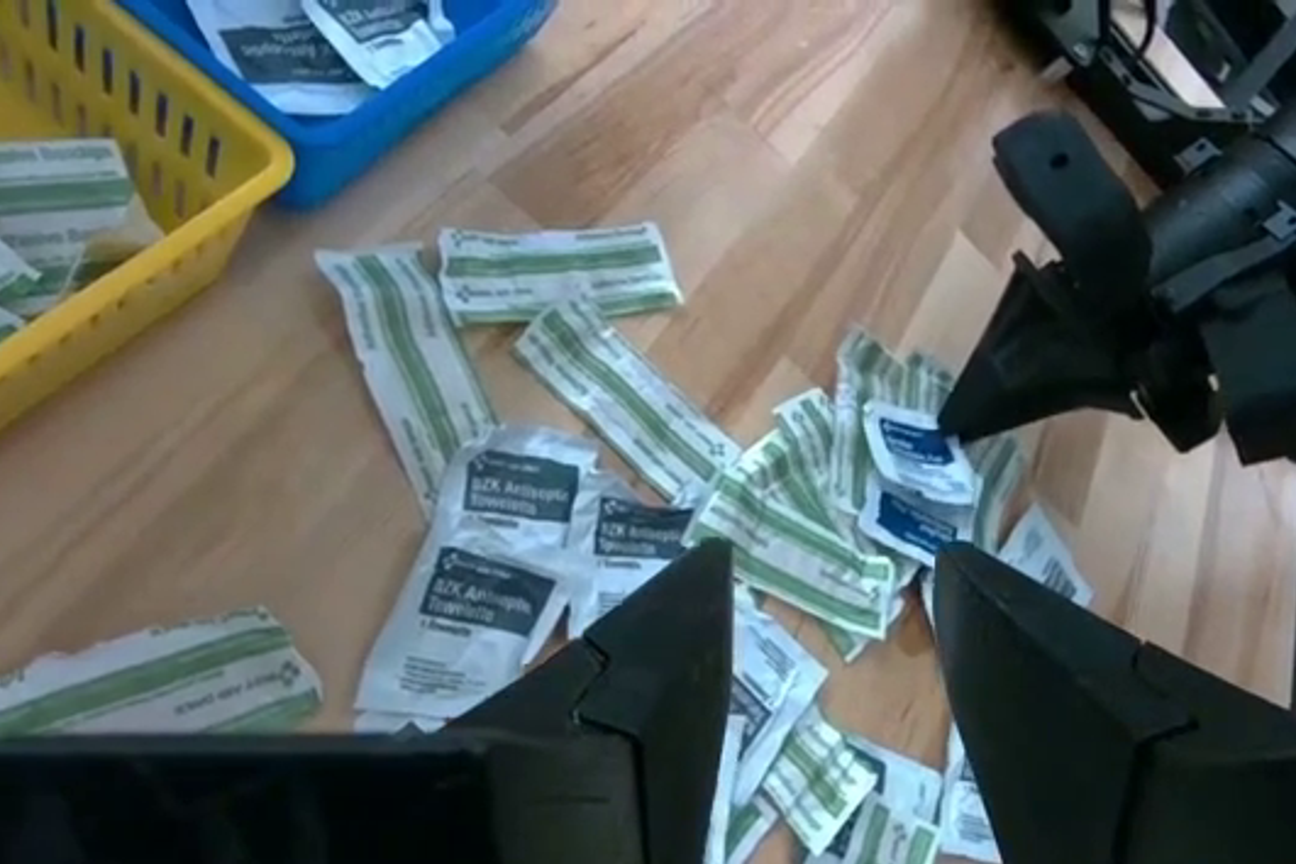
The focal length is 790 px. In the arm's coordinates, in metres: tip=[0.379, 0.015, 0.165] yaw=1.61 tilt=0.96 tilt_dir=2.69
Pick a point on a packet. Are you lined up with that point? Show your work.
Packet: at (918, 464)
Where the gripper would land if lowered straight down: (504, 713)
Error right in the image ≈ 0.155 m
Error up in the image ≈ 0.109 m
Image right, in the arm's axes = (cos(yaw), sin(yaw)) = (cos(1.61), sin(1.61)) = (-0.039, 0.999)
Image up, in the arm's axes = (-sin(yaw), cos(yaw)) = (-0.999, -0.039)
Move = error right × image right + error up × image up = 0.155 × (-0.039, 0.999) + 0.109 × (-0.999, -0.039) = (-0.115, 0.151) m
Goal = tip + move = (0.379, 0.015) + (-0.115, 0.151) = (0.264, 0.166) m
Length of the move = √((-0.115)² + 0.151²) = 0.190 m
Lined up (within 0.02 m)? 0.190 ≥ 0.02, so no
